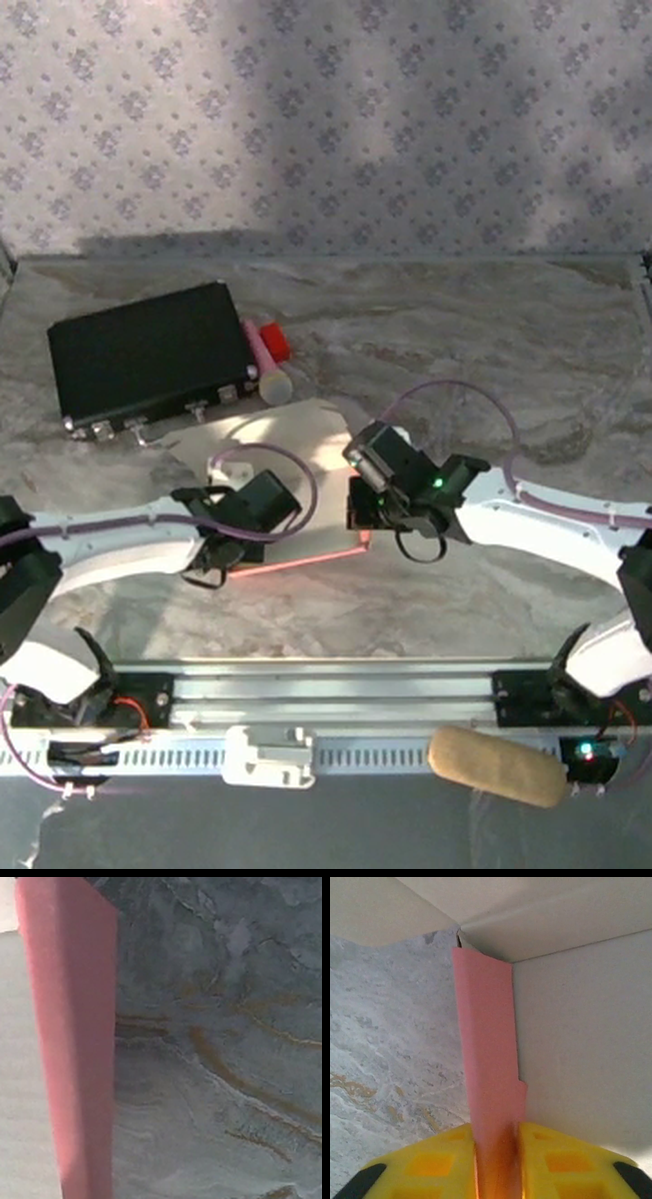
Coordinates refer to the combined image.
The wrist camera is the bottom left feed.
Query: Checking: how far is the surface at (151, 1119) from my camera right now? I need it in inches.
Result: I'd say 6.0 in.
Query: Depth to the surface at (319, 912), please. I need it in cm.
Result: 15.0 cm or so.
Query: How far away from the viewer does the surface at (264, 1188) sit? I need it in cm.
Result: About 14.7 cm.
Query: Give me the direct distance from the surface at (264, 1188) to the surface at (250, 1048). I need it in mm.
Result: Estimated: 38 mm.
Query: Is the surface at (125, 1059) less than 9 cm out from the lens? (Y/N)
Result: N
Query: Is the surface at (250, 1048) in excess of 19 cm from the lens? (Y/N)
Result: N
